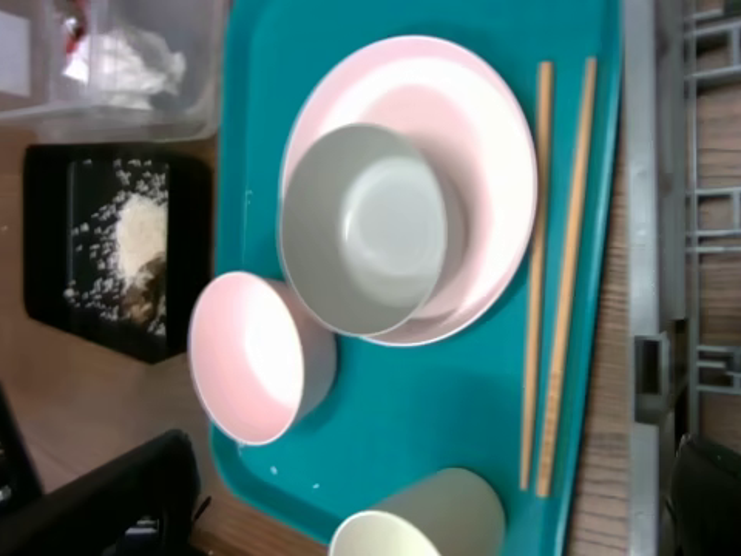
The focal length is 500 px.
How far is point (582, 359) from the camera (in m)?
0.261
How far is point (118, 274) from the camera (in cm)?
50.9
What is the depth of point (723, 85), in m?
0.233
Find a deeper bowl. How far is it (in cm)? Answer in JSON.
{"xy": [369, 218], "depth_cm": 33.1}
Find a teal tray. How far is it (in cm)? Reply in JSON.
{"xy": [417, 414], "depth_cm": 32.9}
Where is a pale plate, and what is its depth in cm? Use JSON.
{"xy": [411, 85], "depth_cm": 30.5}
